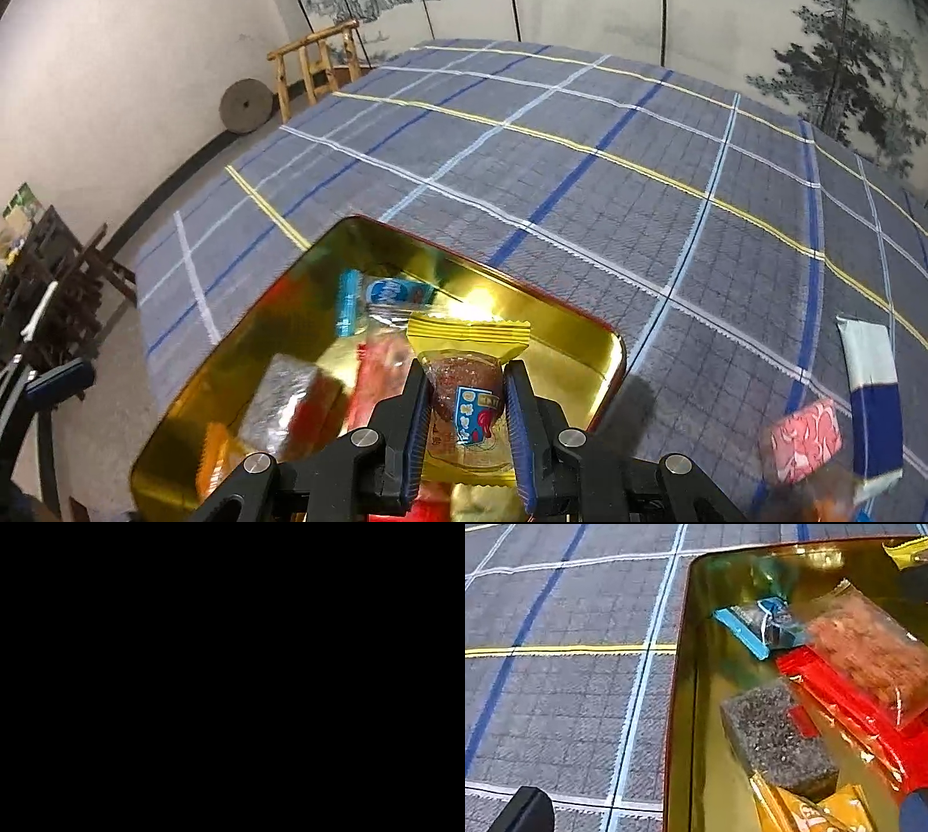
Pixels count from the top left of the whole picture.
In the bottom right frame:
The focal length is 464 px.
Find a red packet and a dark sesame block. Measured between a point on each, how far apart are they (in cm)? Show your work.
Red packet: pixel (888, 733), depth ≈ 20.9 cm
Dark sesame block: pixel (781, 739), depth ≈ 20.2 cm
Gap in the image plane ≈ 5.3 cm
Depth gap = 20.9 - 20.2 = 0.7 cm
Distance = √(gap in the image plane² + depth gap²) = √(5.3² + 0.7²) = 5.3 cm
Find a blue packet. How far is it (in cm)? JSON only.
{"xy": [753, 622], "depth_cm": 26.2}
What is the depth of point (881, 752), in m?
0.21
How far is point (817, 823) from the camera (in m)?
0.16
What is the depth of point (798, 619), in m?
0.26
